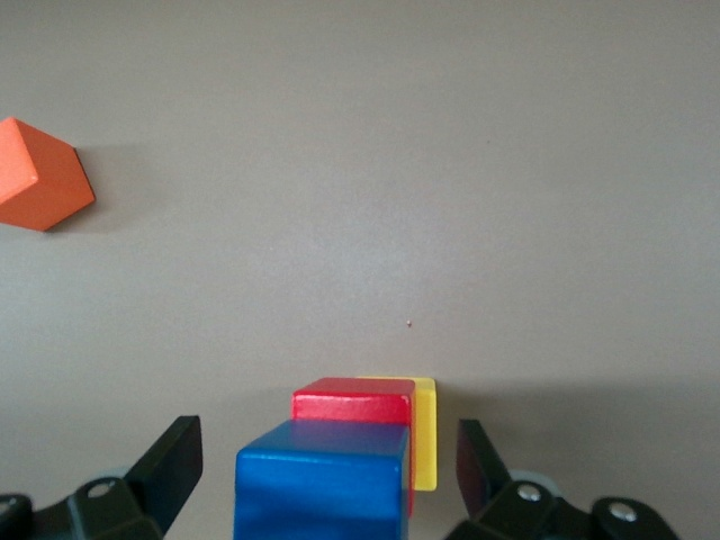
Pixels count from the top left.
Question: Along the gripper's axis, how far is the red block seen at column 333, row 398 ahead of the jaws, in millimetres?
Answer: roughly 14 mm

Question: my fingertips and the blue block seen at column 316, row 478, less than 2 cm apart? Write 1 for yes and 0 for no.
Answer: 0

